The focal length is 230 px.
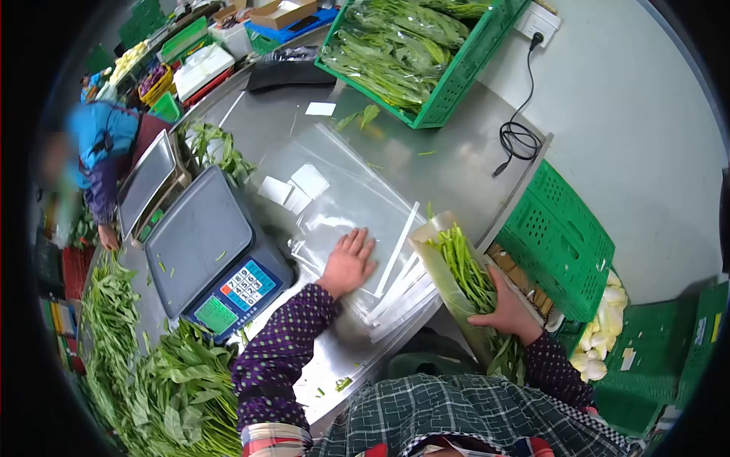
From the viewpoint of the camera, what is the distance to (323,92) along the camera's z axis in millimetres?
706

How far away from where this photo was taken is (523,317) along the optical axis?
0.326 m

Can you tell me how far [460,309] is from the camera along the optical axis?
423 millimetres

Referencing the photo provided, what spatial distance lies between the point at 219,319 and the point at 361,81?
698 mm

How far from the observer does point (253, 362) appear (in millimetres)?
245

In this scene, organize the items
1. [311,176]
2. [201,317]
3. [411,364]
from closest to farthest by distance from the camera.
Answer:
[411,364]
[201,317]
[311,176]

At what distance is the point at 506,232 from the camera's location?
2.339 feet

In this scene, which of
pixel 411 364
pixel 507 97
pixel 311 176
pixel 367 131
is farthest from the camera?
pixel 507 97

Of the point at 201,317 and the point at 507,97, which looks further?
the point at 507,97

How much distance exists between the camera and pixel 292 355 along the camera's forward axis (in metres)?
0.295

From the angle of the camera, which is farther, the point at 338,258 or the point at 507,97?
the point at 507,97

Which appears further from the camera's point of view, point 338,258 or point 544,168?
point 544,168

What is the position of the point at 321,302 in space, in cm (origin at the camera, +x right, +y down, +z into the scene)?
(-11.3, 14.5, 39.1)

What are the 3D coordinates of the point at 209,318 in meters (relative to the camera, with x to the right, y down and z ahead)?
(-0.417, 0.230, 0.403)

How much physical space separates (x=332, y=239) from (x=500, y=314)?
40.0cm

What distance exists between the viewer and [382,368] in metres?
0.403

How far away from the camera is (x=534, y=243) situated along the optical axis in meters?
0.691

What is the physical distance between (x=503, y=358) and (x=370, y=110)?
0.742 meters

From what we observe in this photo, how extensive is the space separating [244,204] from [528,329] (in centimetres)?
66.1

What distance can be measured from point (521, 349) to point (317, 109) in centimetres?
83.7

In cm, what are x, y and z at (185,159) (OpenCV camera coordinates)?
(-70.4, -22.1, 57.9)

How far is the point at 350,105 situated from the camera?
0.686 metres

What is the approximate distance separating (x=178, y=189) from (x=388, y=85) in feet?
2.261
